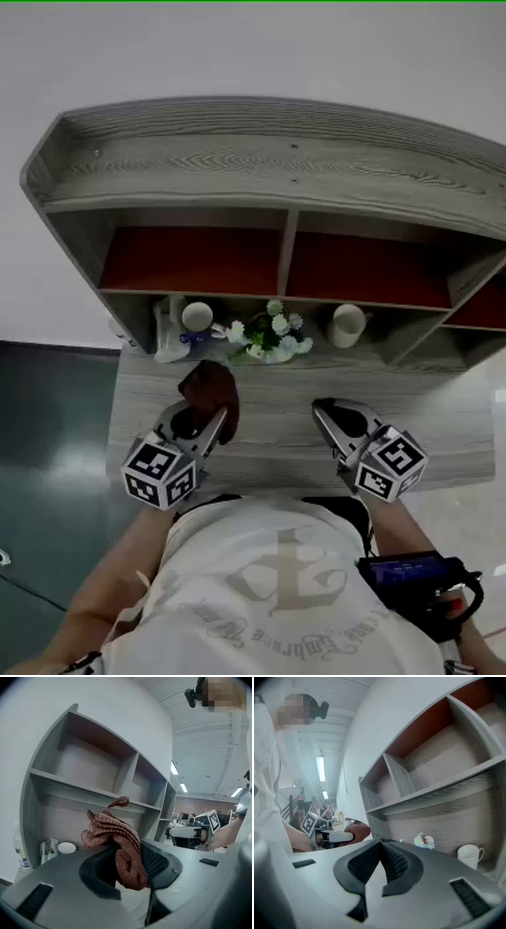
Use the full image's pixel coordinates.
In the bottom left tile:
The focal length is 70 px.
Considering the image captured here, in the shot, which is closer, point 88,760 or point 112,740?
point 112,740

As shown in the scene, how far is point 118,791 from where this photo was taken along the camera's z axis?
32.5 centimetres

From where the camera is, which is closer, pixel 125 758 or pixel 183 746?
pixel 125 758

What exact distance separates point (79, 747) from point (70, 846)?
42.3 centimetres

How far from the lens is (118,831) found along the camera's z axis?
0.083m

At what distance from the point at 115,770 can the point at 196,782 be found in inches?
170.32

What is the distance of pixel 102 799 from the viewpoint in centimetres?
34.9

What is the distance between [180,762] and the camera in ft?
6.724

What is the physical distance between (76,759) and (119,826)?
13.47 inches

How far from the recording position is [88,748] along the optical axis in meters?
0.277

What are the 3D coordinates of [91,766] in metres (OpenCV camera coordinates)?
(-0.157, -0.167, 0.305)

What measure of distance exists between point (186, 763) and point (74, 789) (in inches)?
126.64

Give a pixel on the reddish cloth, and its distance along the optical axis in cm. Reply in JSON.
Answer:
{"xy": [120, 844], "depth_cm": 8.3}

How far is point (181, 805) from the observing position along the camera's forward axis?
4238 mm

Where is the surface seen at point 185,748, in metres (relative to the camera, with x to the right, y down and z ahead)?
(1.662, -1.562, 1.458)

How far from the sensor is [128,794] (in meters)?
0.286

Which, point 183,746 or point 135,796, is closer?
point 135,796

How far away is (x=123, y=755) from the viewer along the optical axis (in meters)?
0.334
